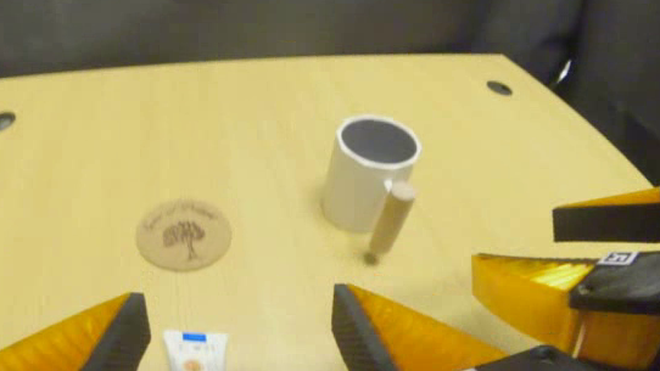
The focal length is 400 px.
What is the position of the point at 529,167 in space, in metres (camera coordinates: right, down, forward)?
(0.332, -0.019, 0.588)

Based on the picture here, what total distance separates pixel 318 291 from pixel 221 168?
236 mm

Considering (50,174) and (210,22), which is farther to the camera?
(210,22)

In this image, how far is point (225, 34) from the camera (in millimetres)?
798

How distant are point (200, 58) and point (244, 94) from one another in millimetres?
278

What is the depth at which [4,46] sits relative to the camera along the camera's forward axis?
608mm

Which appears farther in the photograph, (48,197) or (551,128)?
(551,128)

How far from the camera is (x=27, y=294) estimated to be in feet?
0.995

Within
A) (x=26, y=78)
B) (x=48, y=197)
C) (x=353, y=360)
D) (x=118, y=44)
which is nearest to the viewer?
(x=353, y=360)

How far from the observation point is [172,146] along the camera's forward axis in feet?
1.715

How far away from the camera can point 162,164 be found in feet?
1.616

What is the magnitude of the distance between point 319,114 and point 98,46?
1.806 feet

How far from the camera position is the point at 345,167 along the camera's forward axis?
38.1cm

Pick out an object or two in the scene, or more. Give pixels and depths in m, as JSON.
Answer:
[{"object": "white cup", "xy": [370, 174], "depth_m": 0.367}, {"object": "round coaster", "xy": [184, 235], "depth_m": 0.411}, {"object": "bench", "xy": [43, 184], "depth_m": 0.417}]

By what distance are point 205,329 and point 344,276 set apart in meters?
0.152

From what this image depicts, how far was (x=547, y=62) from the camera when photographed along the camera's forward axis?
3.943ft

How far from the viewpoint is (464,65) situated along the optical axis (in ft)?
2.850

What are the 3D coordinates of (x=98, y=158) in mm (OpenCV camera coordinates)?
(-321, -34, 474)
